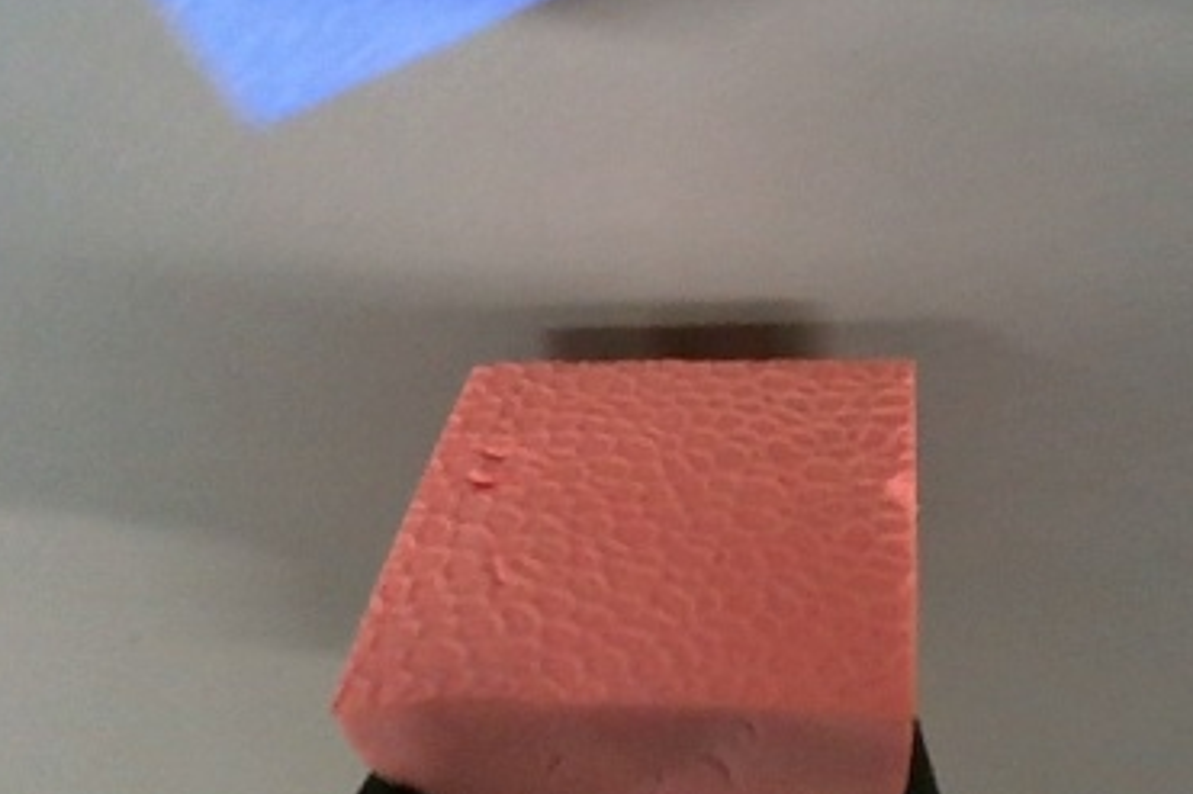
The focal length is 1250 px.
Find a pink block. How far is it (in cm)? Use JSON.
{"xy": [635, 657], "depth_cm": 12.5}
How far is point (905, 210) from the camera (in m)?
0.176
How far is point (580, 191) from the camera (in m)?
0.175
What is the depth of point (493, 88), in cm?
16.8
